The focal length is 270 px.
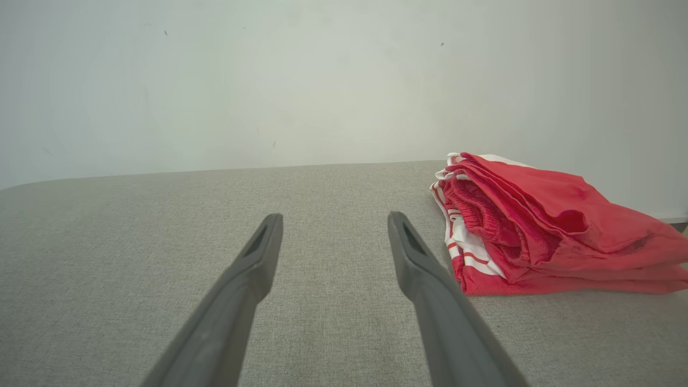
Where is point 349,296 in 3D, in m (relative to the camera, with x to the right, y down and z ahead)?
(0.004, 0.072, 0.227)

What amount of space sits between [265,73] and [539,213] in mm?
576

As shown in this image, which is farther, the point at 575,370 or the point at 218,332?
the point at 575,370

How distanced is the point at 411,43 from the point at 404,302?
0.550 metres

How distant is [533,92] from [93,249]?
84.1 centimetres

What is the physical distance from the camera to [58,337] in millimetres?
200

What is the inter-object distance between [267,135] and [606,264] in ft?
2.064

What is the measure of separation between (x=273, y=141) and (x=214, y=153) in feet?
0.501

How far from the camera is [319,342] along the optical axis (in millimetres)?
198

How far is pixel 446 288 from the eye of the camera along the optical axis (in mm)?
79

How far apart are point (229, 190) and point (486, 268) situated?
34.9 cm

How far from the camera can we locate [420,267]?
0.087 meters

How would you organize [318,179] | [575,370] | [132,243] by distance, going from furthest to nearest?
[318,179]
[132,243]
[575,370]

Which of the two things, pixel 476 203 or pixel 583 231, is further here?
pixel 476 203

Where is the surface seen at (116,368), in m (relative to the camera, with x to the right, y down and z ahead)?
(-0.166, 0.114, 0.183)

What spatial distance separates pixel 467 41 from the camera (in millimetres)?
547

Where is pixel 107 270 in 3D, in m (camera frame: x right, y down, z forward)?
(-0.236, 0.057, 0.255)

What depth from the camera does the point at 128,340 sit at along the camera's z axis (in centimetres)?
19.9

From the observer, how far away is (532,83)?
0.587 meters

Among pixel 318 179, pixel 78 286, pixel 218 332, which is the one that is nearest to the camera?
pixel 218 332

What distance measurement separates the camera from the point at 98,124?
60.7cm

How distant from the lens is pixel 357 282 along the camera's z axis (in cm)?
23.8

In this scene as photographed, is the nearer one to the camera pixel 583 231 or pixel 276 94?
pixel 583 231
